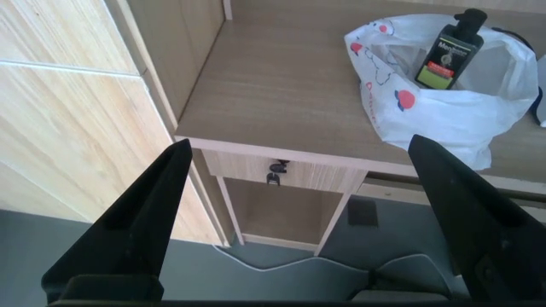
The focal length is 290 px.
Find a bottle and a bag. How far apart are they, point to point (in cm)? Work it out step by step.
Bottle: at (457, 45), depth ≈ 42.1 cm
Bag: at (465, 114), depth ≈ 34.9 cm
Offset in the image plane ≈ 12.2 cm
Depth offset = 42.1 - 34.9 = 7.2 cm
Total distance = sqrt(offset in the image plane^2 + depth offset^2) = sqrt(12.2^2 + 7.2^2) = 14.2 cm
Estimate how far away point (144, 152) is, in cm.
49.9
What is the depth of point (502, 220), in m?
0.084
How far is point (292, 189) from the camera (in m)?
1.011
